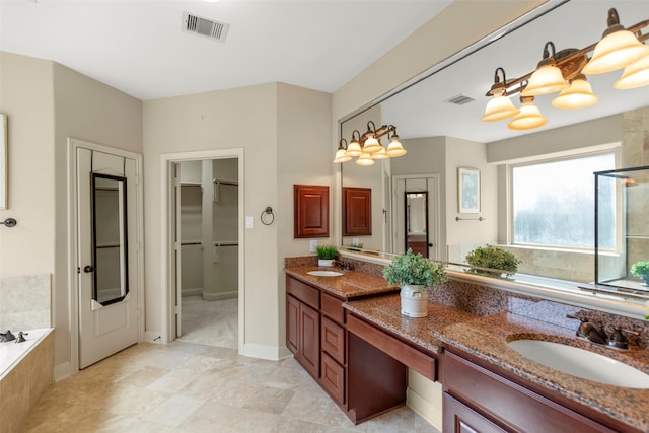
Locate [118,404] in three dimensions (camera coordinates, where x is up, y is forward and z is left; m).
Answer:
(-1.40, 2.19, 1.54)

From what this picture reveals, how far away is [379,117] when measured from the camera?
2.54 meters

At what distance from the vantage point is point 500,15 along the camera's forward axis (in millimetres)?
1562

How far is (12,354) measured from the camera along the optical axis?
2051 mm

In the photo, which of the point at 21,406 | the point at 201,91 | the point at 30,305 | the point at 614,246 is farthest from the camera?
the point at 201,91

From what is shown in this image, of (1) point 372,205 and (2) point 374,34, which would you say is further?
(1) point 372,205

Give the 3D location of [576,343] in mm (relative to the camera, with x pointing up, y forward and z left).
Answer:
(-493, 1139, -981)

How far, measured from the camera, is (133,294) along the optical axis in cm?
323

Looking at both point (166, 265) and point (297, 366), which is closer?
point (297, 366)

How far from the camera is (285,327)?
296cm

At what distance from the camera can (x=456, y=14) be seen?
1.80 m

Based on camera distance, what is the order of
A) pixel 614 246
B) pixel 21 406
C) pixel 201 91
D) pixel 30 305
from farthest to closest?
pixel 201 91, pixel 30 305, pixel 21 406, pixel 614 246

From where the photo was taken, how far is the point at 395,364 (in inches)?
83.6

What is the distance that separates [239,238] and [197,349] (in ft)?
4.16

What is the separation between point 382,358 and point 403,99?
1.95m

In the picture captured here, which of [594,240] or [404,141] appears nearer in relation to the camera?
[594,240]

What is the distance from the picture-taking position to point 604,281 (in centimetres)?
125

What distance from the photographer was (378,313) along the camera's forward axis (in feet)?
5.51

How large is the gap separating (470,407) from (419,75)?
2007 millimetres

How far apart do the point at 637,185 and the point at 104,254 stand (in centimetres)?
390

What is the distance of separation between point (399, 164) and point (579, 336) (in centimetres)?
151

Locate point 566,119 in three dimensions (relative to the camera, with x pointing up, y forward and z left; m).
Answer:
(0.44, 1.32, -1.09)

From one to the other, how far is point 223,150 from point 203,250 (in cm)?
246
